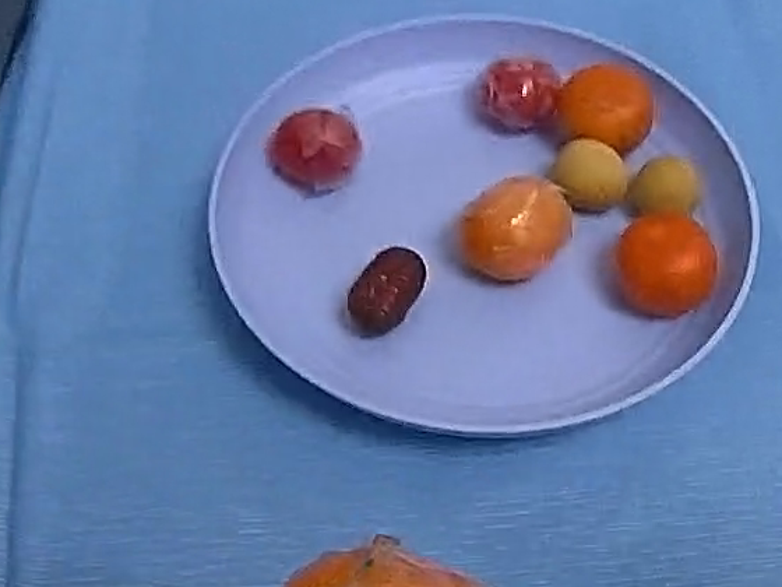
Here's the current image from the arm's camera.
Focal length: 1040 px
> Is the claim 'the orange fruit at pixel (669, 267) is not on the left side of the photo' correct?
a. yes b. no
a
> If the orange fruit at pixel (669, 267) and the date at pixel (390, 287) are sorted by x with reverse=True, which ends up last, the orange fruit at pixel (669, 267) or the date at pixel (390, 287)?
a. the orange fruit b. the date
b
